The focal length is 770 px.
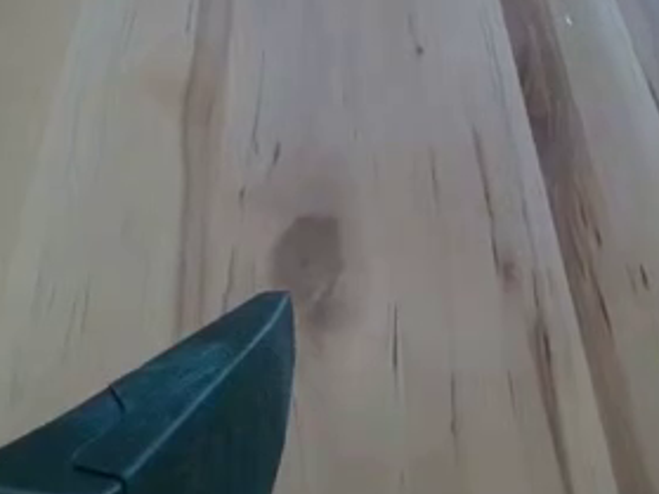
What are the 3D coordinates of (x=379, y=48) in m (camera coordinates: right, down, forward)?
(0.016, -0.061, 0.231)

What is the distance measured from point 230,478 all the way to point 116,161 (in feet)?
0.426

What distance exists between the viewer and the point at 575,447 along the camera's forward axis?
0.167 meters

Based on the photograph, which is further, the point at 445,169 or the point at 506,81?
the point at 506,81

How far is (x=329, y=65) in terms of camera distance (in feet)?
0.738

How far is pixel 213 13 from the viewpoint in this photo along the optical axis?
23.3 centimetres

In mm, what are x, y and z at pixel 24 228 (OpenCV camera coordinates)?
(-69, -5, 186)

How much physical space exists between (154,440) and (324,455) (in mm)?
98

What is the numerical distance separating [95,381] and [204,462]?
0.097 m

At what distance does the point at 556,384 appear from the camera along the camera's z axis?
0.175 meters

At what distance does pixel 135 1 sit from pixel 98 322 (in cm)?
10.7

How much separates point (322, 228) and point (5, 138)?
0.082 metres

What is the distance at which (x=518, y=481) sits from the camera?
0.162 metres

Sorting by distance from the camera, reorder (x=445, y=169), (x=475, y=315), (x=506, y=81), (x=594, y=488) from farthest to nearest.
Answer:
(x=506, y=81)
(x=445, y=169)
(x=475, y=315)
(x=594, y=488)

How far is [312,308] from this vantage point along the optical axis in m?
0.180

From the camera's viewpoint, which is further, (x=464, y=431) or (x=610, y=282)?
(x=610, y=282)

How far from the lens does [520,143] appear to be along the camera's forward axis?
0.707ft

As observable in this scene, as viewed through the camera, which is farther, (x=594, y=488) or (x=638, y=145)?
(x=638, y=145)

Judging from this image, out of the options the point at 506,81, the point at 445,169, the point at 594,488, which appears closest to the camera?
the point at 594,488

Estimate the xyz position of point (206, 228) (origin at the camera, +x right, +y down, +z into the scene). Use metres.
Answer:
(-0.029, -0.005, 0.190)

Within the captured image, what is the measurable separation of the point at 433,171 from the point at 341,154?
0.025 meters

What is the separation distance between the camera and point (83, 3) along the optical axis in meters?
0.229

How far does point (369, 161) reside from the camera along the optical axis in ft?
0.676
